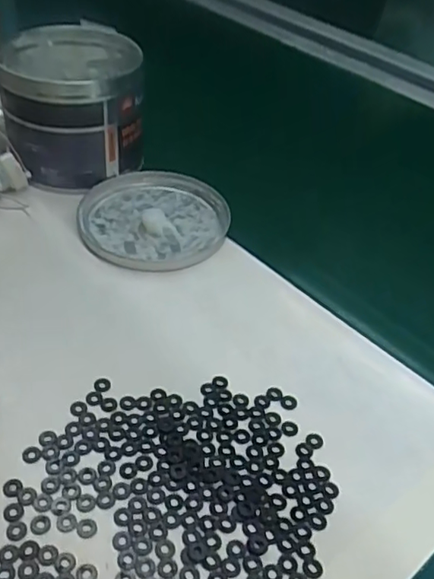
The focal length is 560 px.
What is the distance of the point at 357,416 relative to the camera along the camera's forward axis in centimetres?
36.4

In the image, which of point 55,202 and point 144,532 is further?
point 55,202

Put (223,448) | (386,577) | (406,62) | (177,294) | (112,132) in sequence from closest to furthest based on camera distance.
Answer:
(386,577), (223,448), (177,294), (112,132), (406,62)

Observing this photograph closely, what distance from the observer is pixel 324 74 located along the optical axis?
2.936ft

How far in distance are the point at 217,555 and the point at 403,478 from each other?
4.87 inches

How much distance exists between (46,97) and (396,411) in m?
0.358

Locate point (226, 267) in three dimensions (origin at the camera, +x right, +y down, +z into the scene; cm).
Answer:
(0.8, -1.7, 46.0)

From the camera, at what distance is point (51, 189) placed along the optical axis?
0.512 metres

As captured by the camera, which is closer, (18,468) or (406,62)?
(18,468)

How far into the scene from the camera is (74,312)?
1.383 feet

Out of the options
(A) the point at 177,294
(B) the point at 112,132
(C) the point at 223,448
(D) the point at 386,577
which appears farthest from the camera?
(B) the point at 112,132

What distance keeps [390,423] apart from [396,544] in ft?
0.269

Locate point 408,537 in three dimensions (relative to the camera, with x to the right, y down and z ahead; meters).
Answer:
(0.105, 0.136, 0.304)

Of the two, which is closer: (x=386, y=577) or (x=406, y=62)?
(x=386, y=577)

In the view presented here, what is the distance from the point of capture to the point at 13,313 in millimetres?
414

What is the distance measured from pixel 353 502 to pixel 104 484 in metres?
0.143

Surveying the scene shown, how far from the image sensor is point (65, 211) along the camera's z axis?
1.627ft

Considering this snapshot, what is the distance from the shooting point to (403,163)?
91.7 cm

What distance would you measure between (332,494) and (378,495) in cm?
2.7

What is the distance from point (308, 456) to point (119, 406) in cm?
12.1

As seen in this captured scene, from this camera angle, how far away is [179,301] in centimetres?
43.2

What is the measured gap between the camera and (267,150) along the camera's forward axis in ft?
3.496

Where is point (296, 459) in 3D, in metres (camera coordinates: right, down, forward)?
(0.048, 0.103, 0.336)
